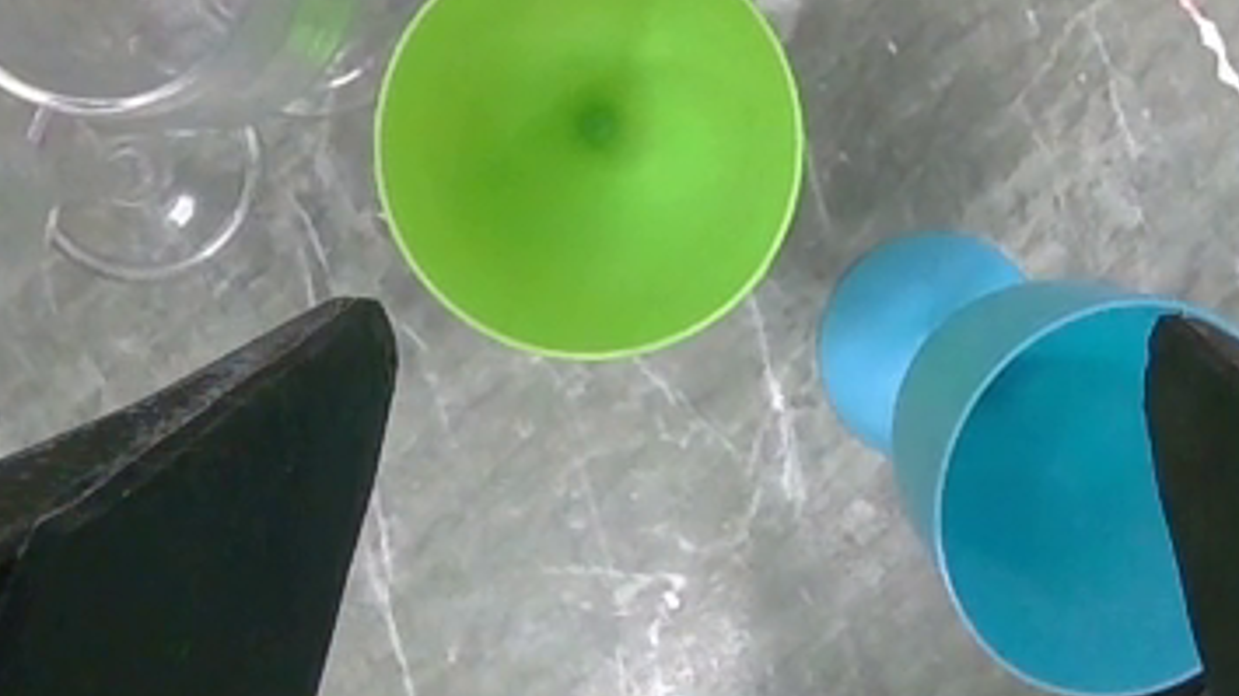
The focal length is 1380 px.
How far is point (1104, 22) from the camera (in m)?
0.449
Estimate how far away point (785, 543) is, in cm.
44.5
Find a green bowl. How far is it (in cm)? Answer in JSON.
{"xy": [589, 117], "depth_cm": 37.9}
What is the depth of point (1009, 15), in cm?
44.4
